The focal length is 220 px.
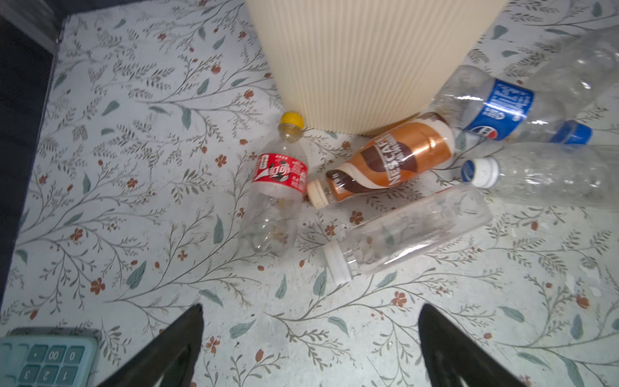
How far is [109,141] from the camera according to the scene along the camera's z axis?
1.062 feet

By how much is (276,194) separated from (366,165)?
10.0 cm

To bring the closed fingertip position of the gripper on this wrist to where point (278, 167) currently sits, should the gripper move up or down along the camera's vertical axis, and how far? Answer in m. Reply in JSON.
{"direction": "up", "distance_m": 0.077}

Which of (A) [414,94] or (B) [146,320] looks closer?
(A) [414,94]

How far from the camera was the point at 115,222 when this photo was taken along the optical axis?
0.289 metres

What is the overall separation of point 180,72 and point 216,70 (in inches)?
2.38

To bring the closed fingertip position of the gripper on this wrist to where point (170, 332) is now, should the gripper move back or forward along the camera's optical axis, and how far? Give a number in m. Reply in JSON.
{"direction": "back", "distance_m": 0.018}

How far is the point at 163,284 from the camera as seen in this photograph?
0.264m

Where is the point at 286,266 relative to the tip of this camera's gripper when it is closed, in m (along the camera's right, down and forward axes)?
(-0.028, 0.030, 0.165)

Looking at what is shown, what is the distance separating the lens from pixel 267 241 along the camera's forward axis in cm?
21.6

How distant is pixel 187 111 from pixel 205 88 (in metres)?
0.044

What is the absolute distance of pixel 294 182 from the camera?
231 mm

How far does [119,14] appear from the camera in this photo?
394 millimetres

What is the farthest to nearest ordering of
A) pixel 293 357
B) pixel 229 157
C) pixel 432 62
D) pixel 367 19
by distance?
pixel 229 157
pixel 293 357
pixel 432 62
pixel 367 19

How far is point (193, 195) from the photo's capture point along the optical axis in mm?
292

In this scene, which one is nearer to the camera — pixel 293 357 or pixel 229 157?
pixel 293 357

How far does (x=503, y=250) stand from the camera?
0.812ft

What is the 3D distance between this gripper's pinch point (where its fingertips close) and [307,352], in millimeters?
178

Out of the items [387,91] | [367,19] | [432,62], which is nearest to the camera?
[367,19]

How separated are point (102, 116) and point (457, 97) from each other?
0.498 meters

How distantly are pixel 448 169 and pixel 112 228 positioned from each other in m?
0.446

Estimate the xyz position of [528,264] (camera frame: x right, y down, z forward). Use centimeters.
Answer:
(24.3, 7.4, 24.2)

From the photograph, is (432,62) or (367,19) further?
(432,62)

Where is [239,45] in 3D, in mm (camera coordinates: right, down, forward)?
(-115, -227, 356)

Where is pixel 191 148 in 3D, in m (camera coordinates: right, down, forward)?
(-0.169, -0.061, 0.311)

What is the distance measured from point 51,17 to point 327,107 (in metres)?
0.598

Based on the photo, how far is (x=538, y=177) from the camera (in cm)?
21.2
